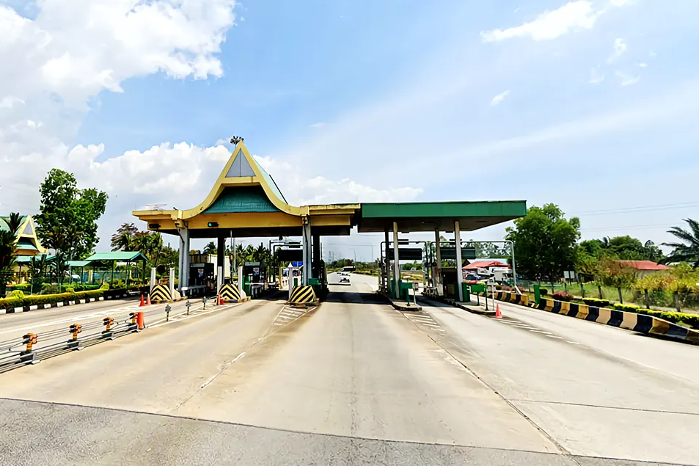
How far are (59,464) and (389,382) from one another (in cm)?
495

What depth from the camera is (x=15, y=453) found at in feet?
13.5

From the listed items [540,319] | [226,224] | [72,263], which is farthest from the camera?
[72,263]

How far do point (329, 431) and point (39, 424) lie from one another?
3.66m

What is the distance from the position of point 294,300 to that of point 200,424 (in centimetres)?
1825

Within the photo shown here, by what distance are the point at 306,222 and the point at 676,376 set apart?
21268mm

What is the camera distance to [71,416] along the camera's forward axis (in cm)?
515

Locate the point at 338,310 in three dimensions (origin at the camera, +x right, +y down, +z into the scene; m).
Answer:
(-0.61, 4.08, 20.57)

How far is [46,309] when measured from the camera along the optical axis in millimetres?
20644

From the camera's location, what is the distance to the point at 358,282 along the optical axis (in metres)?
63.7

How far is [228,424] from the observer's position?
5038mm

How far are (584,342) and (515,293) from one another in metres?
17.1

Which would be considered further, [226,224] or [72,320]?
[226,224]

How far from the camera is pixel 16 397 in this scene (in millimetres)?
5829

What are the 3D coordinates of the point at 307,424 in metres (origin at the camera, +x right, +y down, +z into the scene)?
(-0.55, 2.50, 5.15)

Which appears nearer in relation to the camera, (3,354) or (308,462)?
(308,462)

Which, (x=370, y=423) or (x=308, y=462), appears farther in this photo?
(x=370, y=423)

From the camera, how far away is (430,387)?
22.9 feet

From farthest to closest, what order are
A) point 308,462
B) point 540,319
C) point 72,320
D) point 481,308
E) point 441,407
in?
point 481,308 → point 540,319 → point 72,320 → point 441,407 → point 308,462

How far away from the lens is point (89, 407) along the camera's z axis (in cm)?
550

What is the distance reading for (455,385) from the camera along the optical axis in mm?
7107

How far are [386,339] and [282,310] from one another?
30.8 feet

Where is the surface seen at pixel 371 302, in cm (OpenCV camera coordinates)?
(141, 459, 2589)
